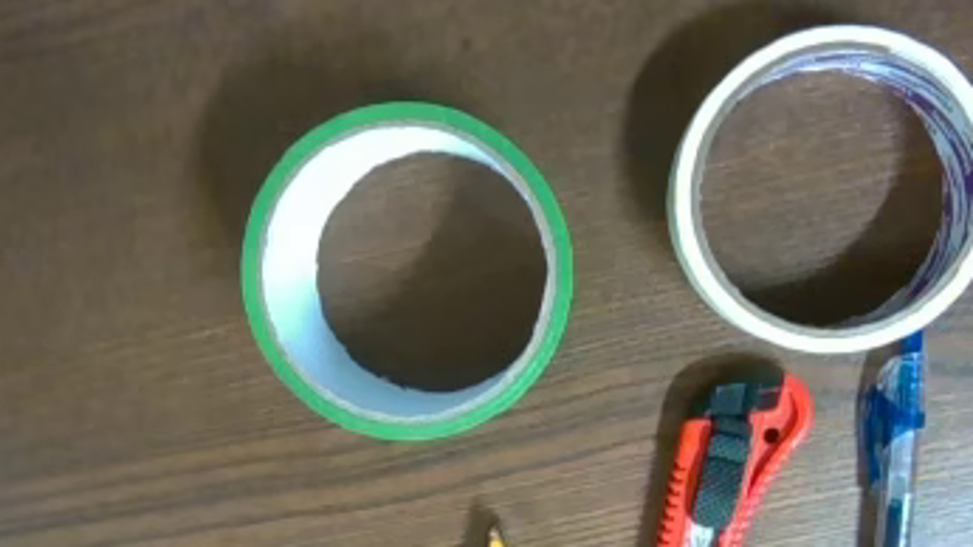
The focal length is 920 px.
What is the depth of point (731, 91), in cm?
25.5
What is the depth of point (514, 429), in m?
0.30
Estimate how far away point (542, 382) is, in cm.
29.5
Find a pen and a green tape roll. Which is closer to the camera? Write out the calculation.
Pen: pixel (898, 396), depth ≈ 28.0 cm
Green tape roll: pixel (382, 131), depth ≈ 24.3 cm
Depths: 24.3 < 28.0
Closer to the camera: green tape roll
